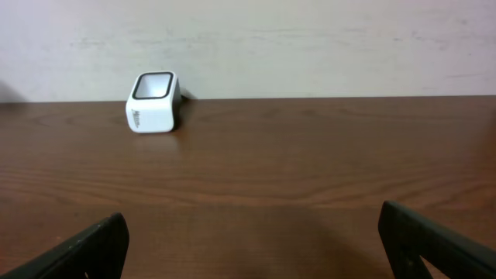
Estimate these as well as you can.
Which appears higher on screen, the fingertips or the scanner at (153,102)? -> the scanner at (153,102)
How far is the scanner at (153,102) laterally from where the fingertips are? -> left: 17.0 cm
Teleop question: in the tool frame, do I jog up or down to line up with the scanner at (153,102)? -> down
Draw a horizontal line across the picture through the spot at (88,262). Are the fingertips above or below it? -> above
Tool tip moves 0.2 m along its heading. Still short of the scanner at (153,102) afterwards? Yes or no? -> yes
